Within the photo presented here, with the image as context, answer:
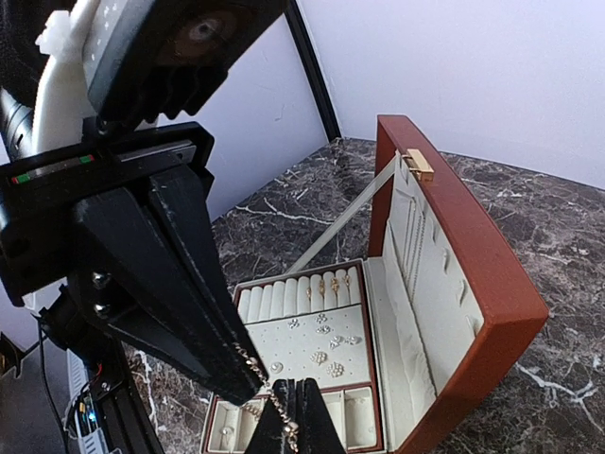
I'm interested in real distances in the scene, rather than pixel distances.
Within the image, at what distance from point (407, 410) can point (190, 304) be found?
21.1 cm

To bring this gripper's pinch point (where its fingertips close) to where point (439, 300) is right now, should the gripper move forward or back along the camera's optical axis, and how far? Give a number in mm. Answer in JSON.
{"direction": "forward", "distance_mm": 91}

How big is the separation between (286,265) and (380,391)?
28.8cm

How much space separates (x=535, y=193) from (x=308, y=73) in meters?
0.629

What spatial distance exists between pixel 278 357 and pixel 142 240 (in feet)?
0.803

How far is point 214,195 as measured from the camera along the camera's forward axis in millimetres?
749

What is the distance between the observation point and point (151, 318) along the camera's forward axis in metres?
0.114

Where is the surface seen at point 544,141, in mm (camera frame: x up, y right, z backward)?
(155, 449, -447)

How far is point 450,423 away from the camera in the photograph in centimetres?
14.6

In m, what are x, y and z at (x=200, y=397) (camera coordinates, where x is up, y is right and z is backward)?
(-0.210, -0.115, -0.352)

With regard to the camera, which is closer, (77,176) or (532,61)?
(77,176)

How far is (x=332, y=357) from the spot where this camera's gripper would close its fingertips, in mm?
202

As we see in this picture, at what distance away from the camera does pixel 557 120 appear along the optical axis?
15.93 inches

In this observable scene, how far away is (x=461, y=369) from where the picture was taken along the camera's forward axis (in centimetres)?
11.0

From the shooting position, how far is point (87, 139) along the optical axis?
10.0cm

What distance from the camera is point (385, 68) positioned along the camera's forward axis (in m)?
0.639

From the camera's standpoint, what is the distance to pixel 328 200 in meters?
0.615

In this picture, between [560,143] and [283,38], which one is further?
[283,38]

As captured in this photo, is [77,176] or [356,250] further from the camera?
[356,250]

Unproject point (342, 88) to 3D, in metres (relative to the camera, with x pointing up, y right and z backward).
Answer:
(0.359, 0.127, -0.777)

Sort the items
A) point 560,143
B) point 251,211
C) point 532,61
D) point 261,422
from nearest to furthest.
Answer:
point 261,422, point 532,61, point 560,143, point 251,211

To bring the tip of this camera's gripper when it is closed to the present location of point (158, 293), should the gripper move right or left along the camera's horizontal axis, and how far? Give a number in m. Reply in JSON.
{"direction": "left", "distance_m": 0.040}

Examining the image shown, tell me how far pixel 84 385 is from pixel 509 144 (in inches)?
33.78

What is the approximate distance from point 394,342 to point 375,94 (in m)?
0.614

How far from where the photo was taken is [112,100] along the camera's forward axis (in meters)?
0.063

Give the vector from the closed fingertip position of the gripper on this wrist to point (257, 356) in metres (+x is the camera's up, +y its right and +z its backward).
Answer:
(0.009, -0.012, -0.009)

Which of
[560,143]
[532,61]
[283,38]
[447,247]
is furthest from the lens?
[283,38]
